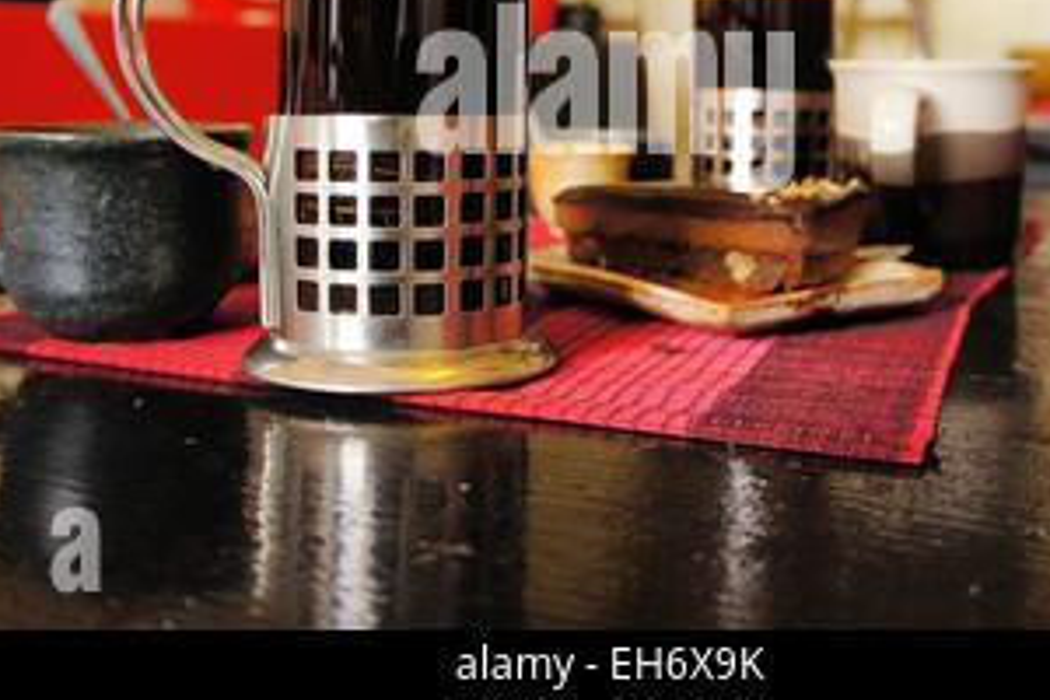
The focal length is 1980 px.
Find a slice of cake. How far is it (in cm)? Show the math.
Pixel: (715, 236)
Opposite edges: (561, 229), (859, 239)
Apparent size = √((859 - 561)² + (239 - 229)²) = 298 px
Real size ≈ 10.4 cm
Distance = focal length · real size / apparent size = 1980 · 10.4 / 298 = 69.1 cm
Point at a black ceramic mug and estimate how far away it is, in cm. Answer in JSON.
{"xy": [89, 225], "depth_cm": 63.4}
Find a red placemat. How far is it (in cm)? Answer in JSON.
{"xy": [607, 376], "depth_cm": 60.5}
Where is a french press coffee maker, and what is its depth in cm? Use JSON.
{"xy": [383, 64], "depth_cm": 59.4}
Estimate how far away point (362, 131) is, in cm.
58.9
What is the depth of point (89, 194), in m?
0.63
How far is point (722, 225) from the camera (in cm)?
68.1
